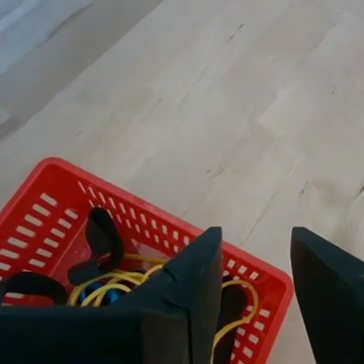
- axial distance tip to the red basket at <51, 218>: 81 millimetres
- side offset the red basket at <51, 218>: 116 millimetres to the left
